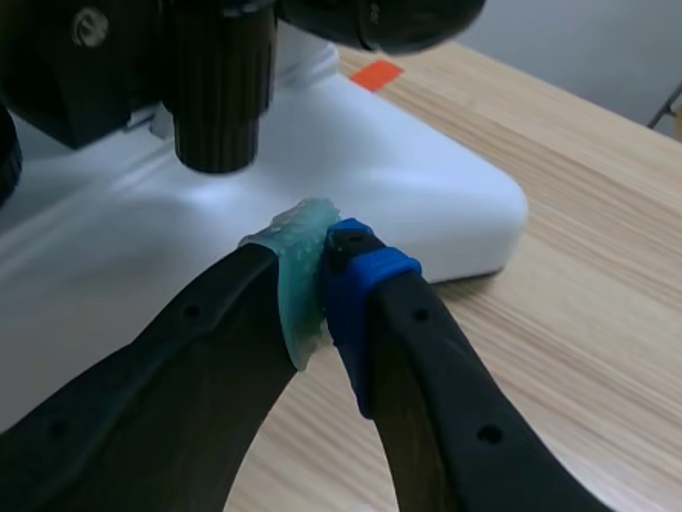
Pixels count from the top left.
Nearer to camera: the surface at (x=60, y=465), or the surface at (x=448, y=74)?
the surface at (x=60, y=465)
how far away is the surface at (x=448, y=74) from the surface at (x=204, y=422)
32.8 cm
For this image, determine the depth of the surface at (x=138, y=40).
17.0 cm
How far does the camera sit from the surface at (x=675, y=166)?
34.1 cm
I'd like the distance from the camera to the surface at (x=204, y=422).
8.7 cm
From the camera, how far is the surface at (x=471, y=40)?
123.4 cm
